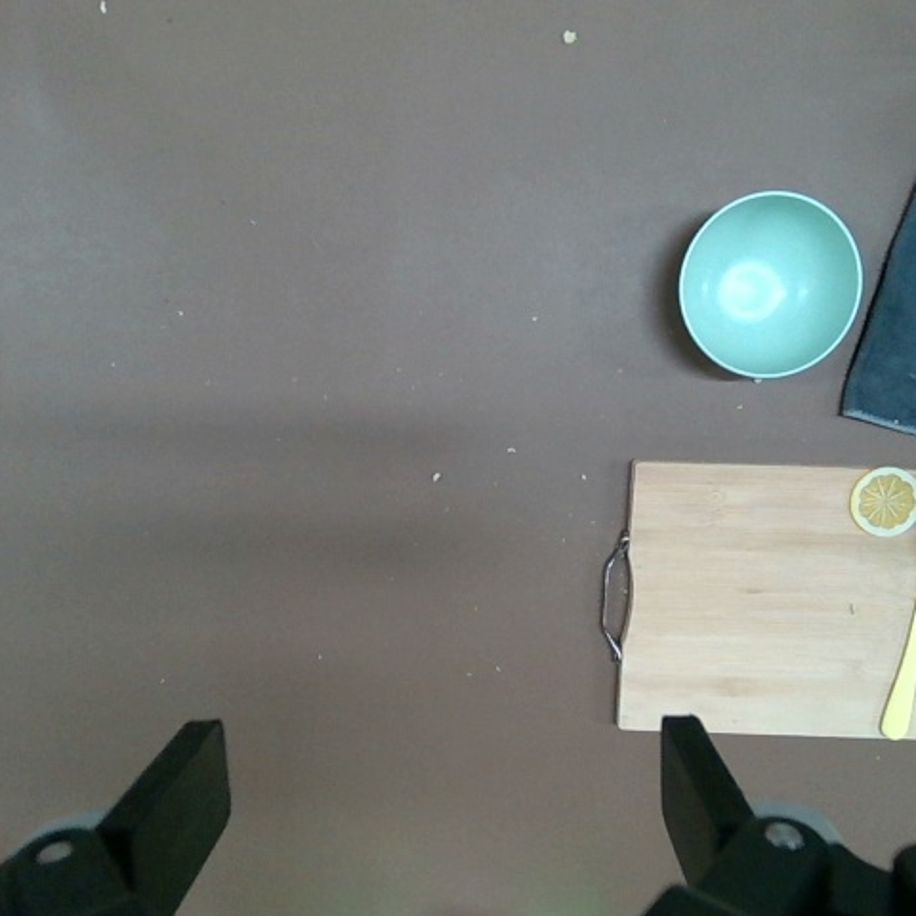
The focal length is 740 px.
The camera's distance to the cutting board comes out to 0.620 m.
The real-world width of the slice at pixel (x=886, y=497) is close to 0.056 m.
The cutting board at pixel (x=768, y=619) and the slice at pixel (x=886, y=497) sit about 0.138 m from each other.
